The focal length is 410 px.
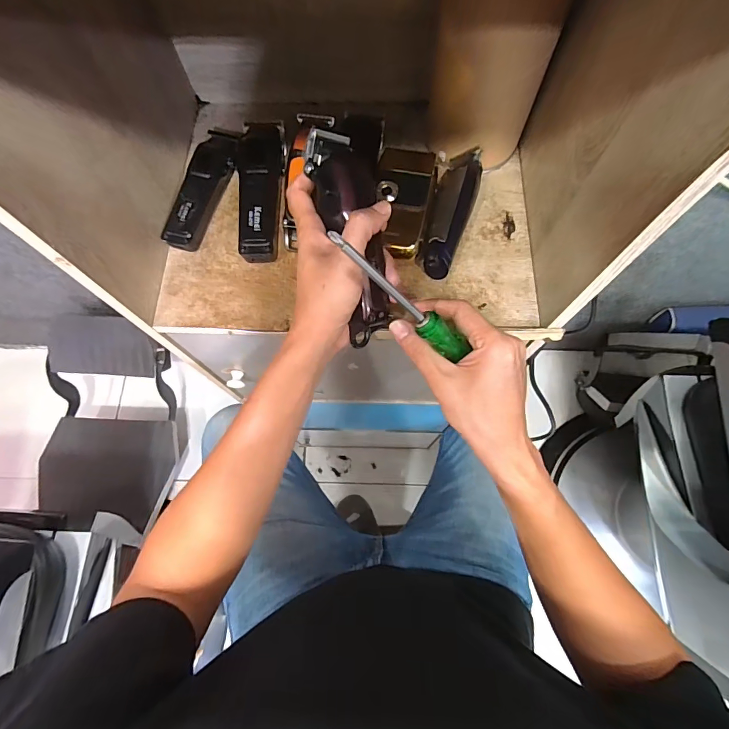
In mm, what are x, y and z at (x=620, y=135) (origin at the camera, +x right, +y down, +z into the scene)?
(168, -151, 269)

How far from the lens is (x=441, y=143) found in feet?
1.425

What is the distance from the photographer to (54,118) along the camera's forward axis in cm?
27.5

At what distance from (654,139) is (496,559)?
1.790 ft

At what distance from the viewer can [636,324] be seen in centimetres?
103.3

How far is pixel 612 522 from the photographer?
1.059 metres

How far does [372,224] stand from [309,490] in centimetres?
49.2

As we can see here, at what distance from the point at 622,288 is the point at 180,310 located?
34.84 inches

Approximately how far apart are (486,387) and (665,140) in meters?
0.181

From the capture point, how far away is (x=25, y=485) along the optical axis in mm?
1200

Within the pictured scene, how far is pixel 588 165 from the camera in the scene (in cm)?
30.8

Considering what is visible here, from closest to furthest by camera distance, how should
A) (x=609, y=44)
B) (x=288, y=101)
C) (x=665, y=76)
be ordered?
(x=665, y=76)
(x=609, y=44)
(x=288, y=101)

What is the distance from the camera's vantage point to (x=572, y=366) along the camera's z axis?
4.032 feet

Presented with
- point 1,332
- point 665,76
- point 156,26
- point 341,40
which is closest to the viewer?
point 665,76

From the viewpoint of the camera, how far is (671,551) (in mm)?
633

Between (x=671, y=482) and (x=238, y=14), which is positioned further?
(x=671, y=482)

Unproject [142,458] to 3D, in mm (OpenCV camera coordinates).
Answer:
(-583, 247, 1073)

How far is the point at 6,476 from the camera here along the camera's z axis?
1.191 meters

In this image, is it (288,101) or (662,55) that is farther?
(288,101)

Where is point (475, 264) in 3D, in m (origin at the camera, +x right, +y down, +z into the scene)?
(0.113, -0.102, 0.416)

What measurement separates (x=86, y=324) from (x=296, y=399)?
2.999ft

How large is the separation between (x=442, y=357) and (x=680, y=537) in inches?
22.80

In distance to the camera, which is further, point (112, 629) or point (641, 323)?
point (641, 323)
